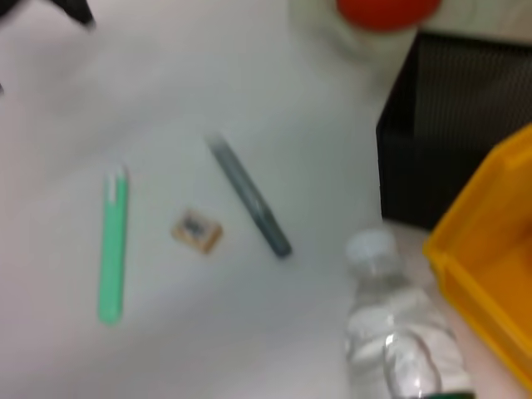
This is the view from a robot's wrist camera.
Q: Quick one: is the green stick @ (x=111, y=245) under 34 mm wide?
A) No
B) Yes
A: B)
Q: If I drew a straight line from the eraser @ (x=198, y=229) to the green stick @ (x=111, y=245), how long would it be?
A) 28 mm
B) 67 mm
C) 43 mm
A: B)
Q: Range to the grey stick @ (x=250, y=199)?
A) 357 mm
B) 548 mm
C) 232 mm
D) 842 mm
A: A)
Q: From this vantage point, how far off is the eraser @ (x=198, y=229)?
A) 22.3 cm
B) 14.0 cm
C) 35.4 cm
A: C)
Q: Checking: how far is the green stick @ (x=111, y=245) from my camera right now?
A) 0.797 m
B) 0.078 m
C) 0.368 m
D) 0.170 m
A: C)
